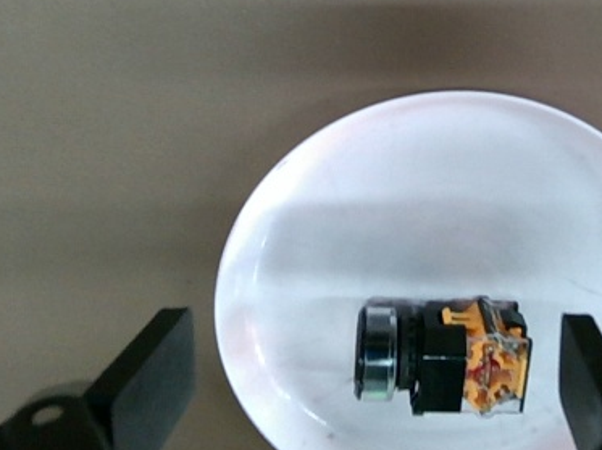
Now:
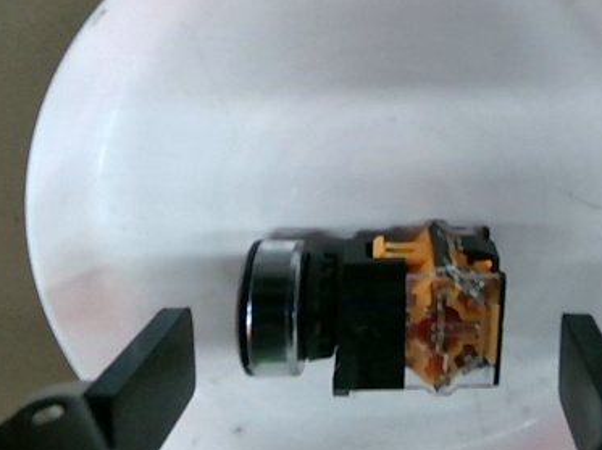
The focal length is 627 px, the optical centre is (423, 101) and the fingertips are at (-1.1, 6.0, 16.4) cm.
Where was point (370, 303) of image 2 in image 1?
[443, 355]
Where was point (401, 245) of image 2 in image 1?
[461, 315]
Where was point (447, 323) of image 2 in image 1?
[491, 370]
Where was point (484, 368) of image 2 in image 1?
[514, 400]
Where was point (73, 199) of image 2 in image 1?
[242, 272]
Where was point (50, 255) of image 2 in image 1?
[226, 310]
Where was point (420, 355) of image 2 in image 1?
[472, 390]
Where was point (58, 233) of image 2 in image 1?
[232, 295]
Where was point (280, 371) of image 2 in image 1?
[379, 398]
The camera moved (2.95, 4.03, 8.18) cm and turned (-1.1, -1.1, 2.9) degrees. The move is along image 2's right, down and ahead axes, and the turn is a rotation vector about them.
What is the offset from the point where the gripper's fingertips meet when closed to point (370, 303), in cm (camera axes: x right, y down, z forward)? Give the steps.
In image 1: (443, 355)
Lens distortion: small
Corrected for the turn = (443, 355) rotated by (1.1, 1.1, -2.9) degrees = (467, 340)
Parallax in x = 467 − 370 = 97 px
Pixels from centre = 467 − 423 = 44 px
Depth = (focal length × move right − pixels from centre × move ahead) ÷ parallax = (627 × 2.95 − 44 × 8.18) ÷ 97 = (1849.65 − 359.92) ÷ 97 = 1489.73 ÷ 97 = 15.4 cm
Right of the camera = (x − centre x) × depth ÷ focal length = (370 − 423) × 15.4 ÷ 627 = -1.3 cm
Down from the camera = (y − centre y) × depth ÷ focal length = (303 − 101) × 15.4 ÷ 627 = 5.0 cm
Offset = (right, down, depth) − fingertips = (-1.3, 5.0, 15.4) − (-1.1, 6.0, 16.4) = (-0.2, -1.0, -1.0) cm
Would the fingertips close on that exact spot? maybe
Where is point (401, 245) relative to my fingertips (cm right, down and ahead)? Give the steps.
In image 1: (461, 315)
Lens distortion: small
Corrected for the turn = (461, 315) rotated by (1.1, 1.1, -2.9) degrees = (483, 299)
Parallax in x = 483 − 401 = 82 px
Pixels from centre = 483 − 423 = 60 px
Depth = (focal length × move right − pixels from centre × move ahead) ÷ parallax = (627 × 2.95 − 60 × 8.18) ÷ 82 = (1849.65 − 490.8) ÷ 82 = 1358.85 ÷ 82 = 16.6 cm
Right of the camera = (x − centre x) × depth ÷ focal length = (401 − 423) × 16.6 ÷ 627 = -0.6 cm
Down from the camera = (y − centre y) × depth ÷ focal length = (245 − 101) × 16.6 ÷ 627 = 3.8 cm
Offset = (right, down, depth) − fingertips = (-0.6, 3.8, 16.6) − (-1.1, 6.0, 16.4) = (0.5, -2.2, 0.2) cm
Would the fingertips close on that exact spot? no
